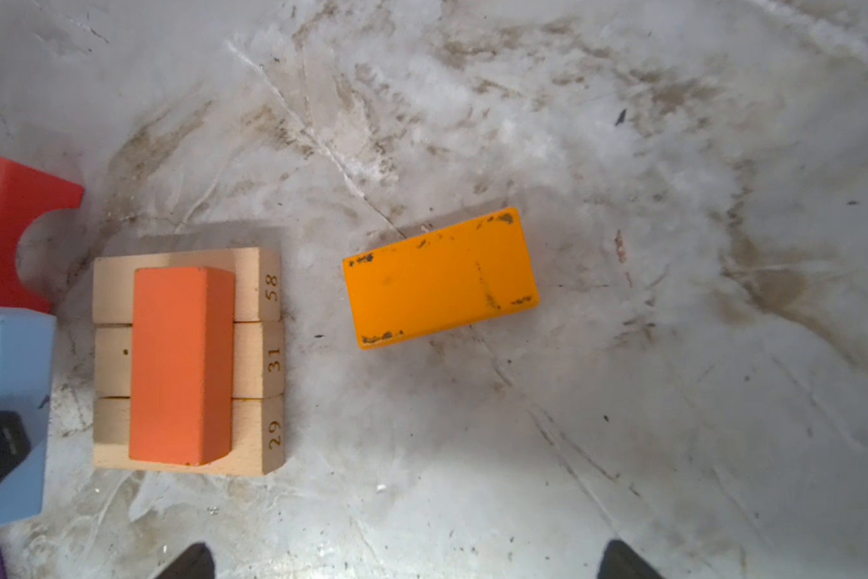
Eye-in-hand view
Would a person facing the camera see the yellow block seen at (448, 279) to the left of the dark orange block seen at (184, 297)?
yes

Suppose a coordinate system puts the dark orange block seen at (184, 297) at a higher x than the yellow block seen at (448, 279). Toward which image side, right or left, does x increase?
left

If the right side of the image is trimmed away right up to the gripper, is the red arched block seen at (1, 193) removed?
no

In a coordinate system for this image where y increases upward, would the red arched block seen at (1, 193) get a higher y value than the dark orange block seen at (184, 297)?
yes

